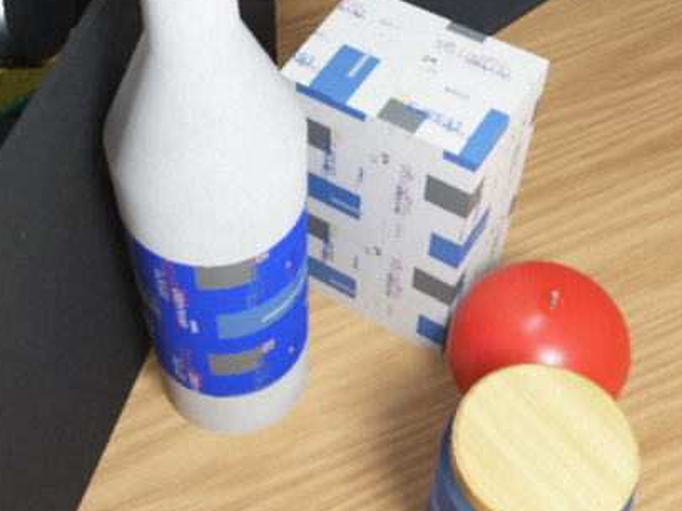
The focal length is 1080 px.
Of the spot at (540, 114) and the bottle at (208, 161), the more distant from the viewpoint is the spot at (540, 114).
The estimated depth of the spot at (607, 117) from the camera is 652 mm.
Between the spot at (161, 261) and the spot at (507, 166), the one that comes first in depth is the spot at (161, 261).
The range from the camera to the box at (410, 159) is 450 mm.
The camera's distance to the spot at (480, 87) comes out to 450 mm.
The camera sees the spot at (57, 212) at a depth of 397 mm.
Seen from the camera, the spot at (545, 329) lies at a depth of 484 mm.
